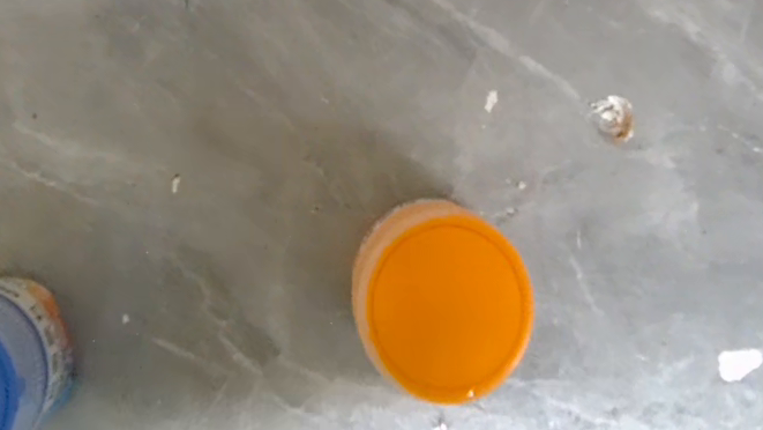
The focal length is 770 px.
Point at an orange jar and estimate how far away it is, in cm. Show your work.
Location: (441, 277)
Edges: (365, 239), (517, 365)
Size in pixels = sqrt((517 - 365)^2 + (365 - 239)^2) = 197 px
Actual size: about 3.5 cm
Distance = focal length * actual size / size in pixels = 770 * 3.5 / 197 = 13.7 cm
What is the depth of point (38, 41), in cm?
17.7
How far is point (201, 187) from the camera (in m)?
0.176
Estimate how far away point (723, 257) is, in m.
0.177
